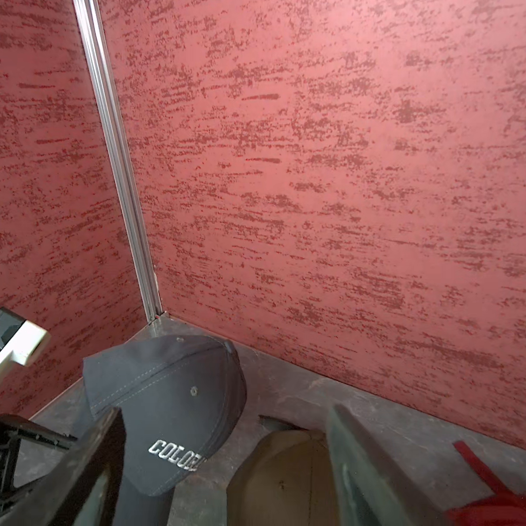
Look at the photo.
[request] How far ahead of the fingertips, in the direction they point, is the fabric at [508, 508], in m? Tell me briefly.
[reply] Still 0.100 metres.
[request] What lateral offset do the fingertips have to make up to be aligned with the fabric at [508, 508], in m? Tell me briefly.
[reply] Looks like 0.275 metres right.
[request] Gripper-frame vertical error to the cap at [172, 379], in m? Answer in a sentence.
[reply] Shift 0.149 metres down.
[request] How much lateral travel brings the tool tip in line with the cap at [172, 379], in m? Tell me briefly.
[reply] Should be 0.058 metres left.
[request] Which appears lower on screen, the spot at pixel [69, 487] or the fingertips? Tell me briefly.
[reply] In the photo, the spot at pixel [69, 487] appears lower than the fingertips.
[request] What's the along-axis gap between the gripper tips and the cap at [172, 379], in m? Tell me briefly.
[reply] 0.154 metres or so.
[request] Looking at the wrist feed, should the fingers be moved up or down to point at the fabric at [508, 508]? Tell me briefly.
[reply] Should be down.
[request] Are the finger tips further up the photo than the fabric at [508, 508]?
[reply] Yes.
